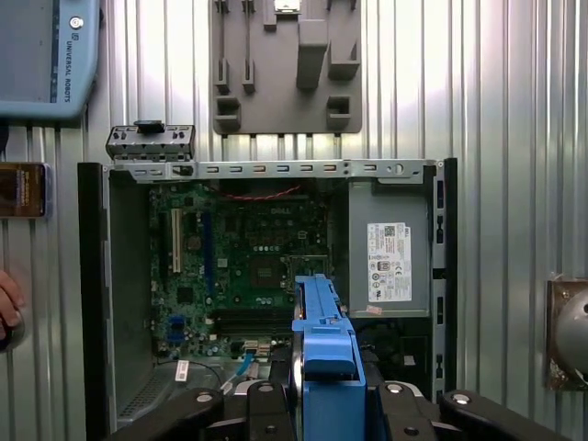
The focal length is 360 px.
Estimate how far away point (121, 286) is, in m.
0.38
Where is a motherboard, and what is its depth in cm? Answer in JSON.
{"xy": [230, 253], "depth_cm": 49.5}
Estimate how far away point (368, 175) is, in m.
0.34
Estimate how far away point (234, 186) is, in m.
0.36
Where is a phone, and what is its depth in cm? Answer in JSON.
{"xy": [23, 179], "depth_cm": 49.7}
